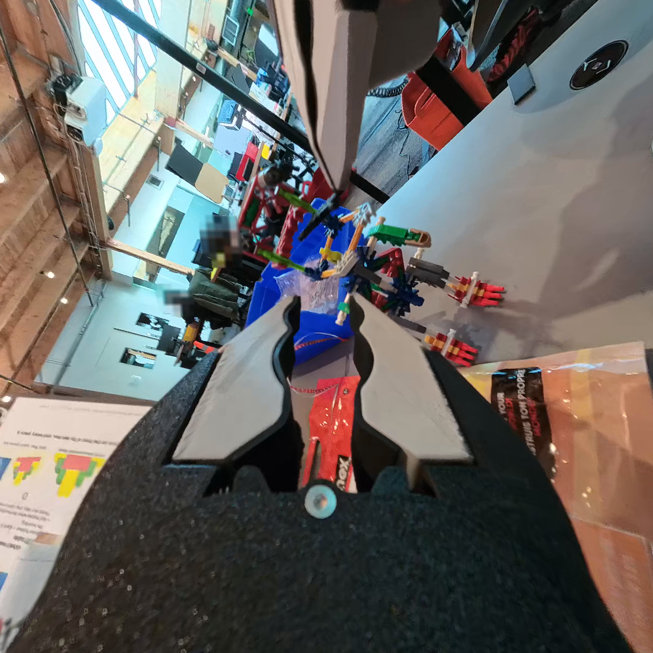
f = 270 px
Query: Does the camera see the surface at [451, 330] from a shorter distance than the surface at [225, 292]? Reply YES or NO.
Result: YES
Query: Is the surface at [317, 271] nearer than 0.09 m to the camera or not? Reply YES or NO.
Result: NO
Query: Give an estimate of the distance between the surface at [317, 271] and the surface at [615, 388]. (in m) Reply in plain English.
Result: The surface at [317, 271] and the surface at [615, 388] sit about 0.179 m from each other.
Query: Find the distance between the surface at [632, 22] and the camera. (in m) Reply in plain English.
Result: The distance between the camera and the surface at [632, 22] comes out to 0.215 m.
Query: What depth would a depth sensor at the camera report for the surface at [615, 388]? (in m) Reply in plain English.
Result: Seen from the camera, the surface at [615, 388] lies at a depth of 0.147 m.
